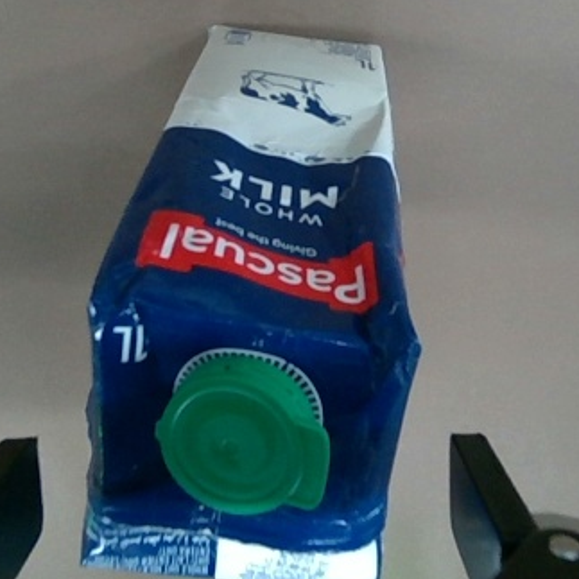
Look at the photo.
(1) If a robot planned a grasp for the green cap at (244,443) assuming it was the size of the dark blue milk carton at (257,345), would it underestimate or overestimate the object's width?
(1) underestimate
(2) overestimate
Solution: 2
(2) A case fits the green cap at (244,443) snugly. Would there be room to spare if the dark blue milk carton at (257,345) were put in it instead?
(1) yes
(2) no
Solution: 2
